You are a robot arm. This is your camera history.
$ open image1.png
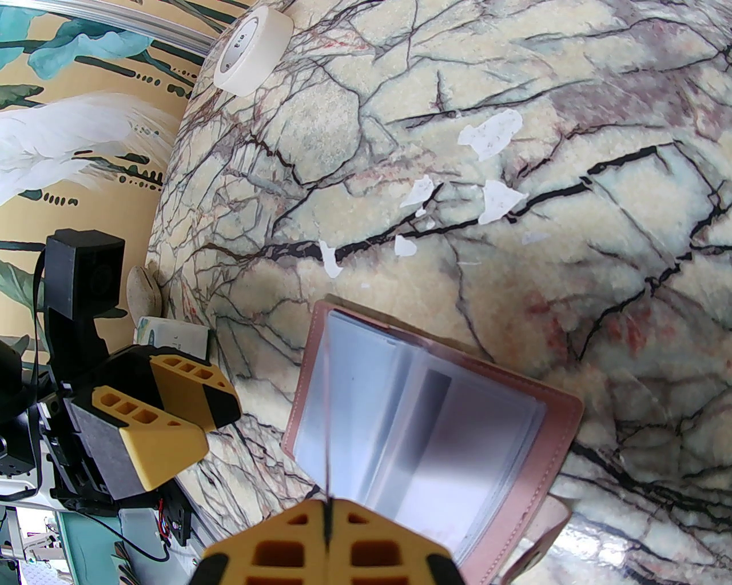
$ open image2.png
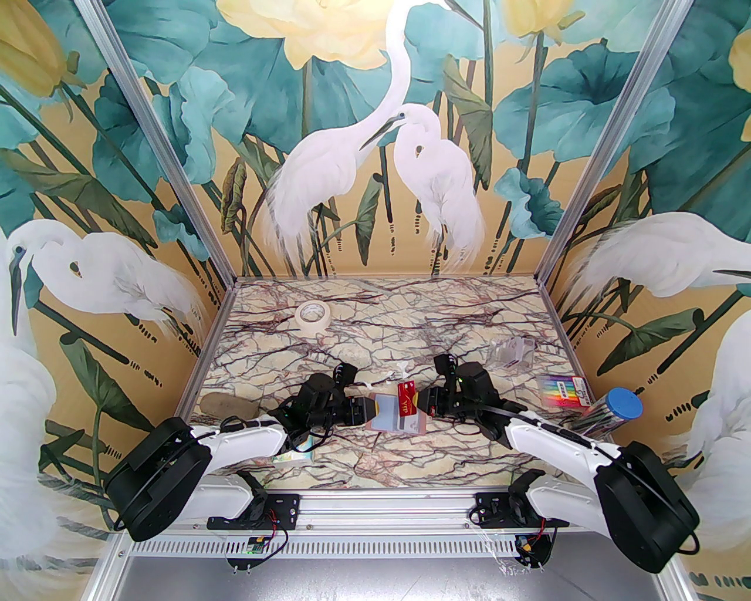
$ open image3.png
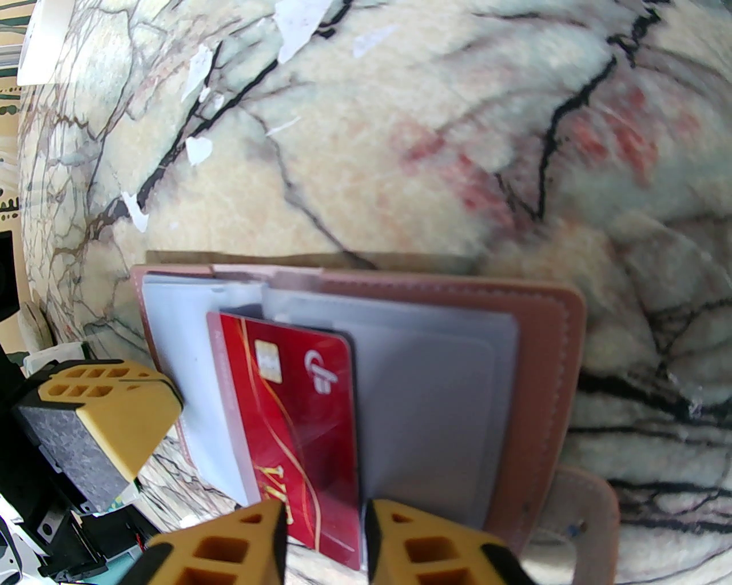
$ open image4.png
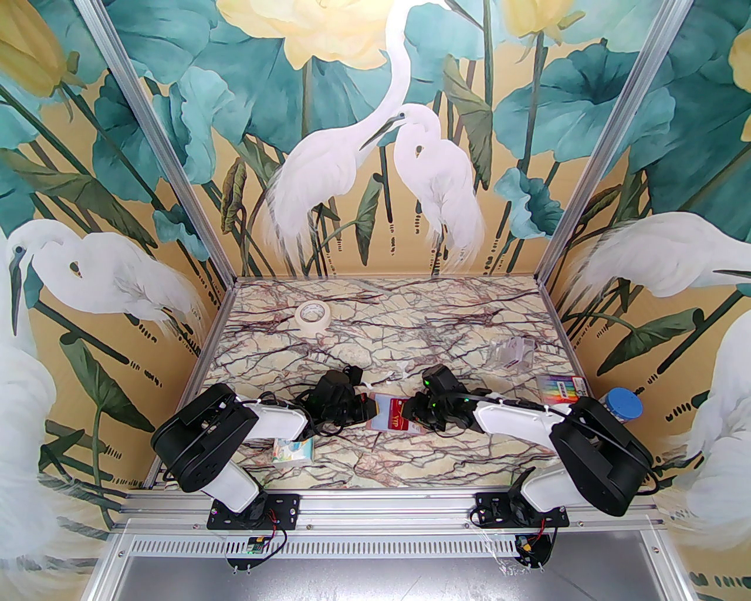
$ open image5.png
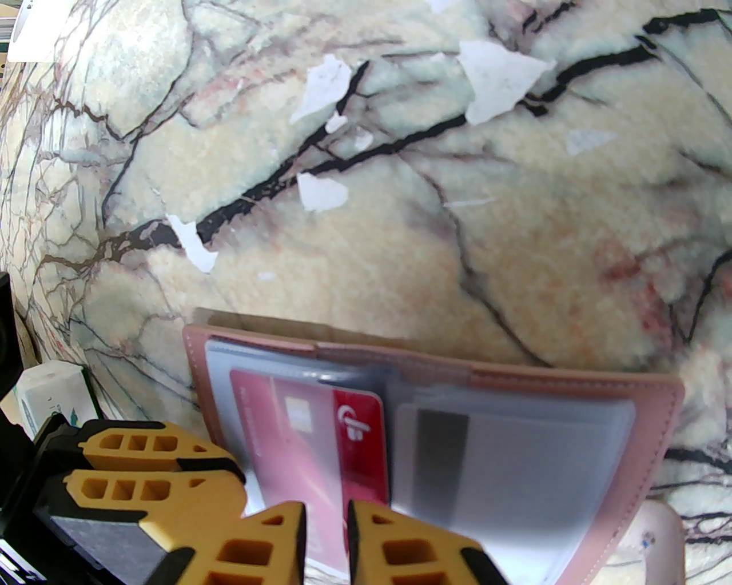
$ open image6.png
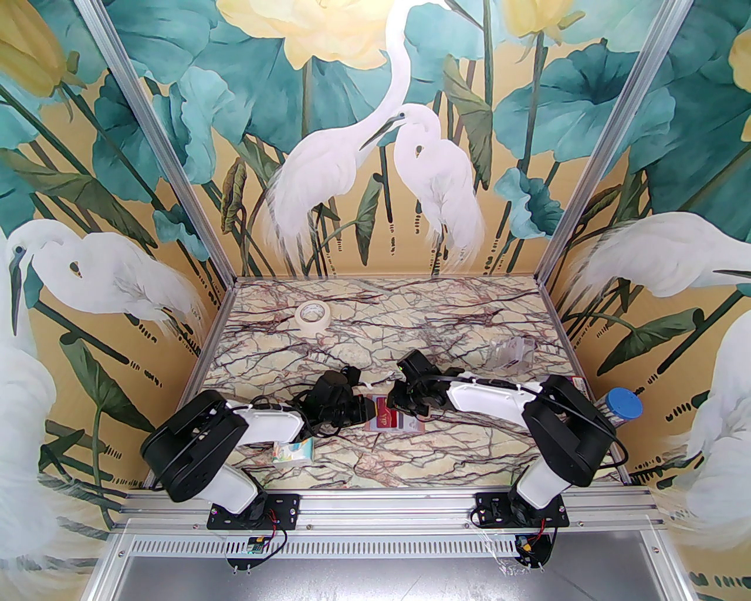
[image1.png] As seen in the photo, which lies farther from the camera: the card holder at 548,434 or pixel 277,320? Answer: pixel 277,320
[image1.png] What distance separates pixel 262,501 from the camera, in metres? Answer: 0.255 m
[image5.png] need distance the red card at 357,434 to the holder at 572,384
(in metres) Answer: 0.060 m
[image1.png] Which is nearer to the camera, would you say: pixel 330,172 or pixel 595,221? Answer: pixel 595,221
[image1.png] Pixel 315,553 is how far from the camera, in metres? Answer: 0.061 m
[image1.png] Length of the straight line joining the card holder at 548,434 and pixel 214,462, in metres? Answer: 0.292 m
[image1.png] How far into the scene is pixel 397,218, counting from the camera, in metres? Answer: 0.200 m
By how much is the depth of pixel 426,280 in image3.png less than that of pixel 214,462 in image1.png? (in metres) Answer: 0.242 m
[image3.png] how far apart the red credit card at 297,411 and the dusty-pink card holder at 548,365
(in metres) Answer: 0.065 m
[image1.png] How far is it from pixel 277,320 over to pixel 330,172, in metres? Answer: 0.109 m
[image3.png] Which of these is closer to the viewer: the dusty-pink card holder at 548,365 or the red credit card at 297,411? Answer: the dusty-pink card holder
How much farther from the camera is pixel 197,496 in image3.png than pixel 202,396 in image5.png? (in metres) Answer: 0.043 m
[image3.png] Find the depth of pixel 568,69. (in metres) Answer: 0.050 m
